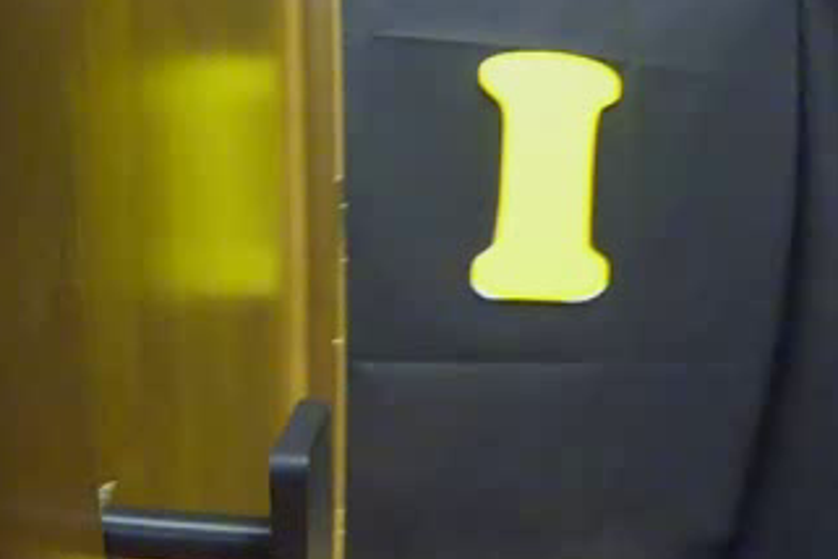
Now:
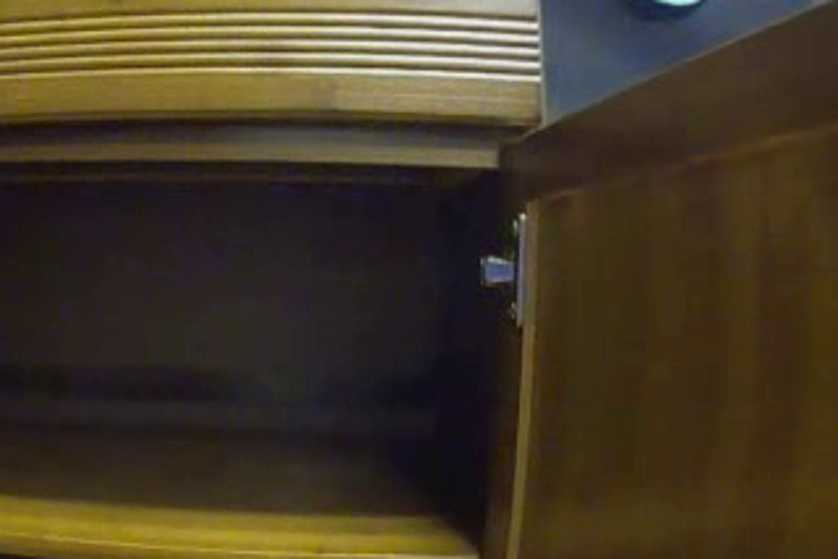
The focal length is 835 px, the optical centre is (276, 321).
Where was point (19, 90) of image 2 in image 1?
out of view
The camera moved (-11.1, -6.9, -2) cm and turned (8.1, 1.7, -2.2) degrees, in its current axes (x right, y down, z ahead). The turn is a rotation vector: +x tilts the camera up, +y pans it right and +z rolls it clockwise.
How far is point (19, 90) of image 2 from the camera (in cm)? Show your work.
In image 1: out of view, so can't triangulate
Estimated depth ≈ 37.7 cm
